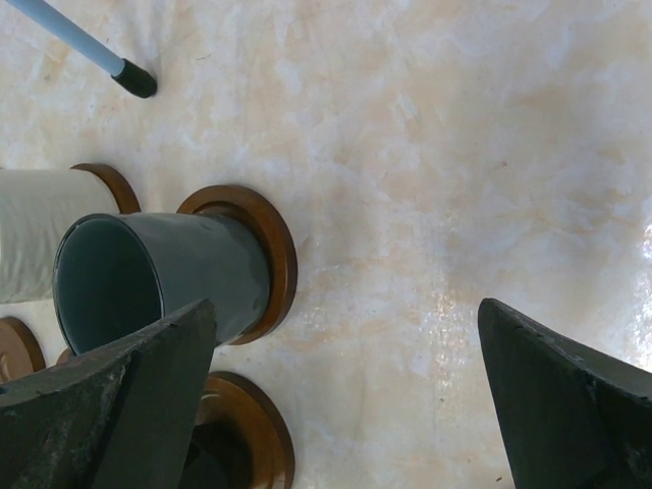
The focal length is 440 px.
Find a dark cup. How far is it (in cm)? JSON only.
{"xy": [130, 270], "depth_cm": 27.0}
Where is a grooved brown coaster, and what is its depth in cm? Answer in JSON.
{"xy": [229, 201], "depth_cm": 28.9}
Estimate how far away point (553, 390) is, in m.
0.095
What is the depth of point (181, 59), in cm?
31.1
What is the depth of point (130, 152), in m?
0.345
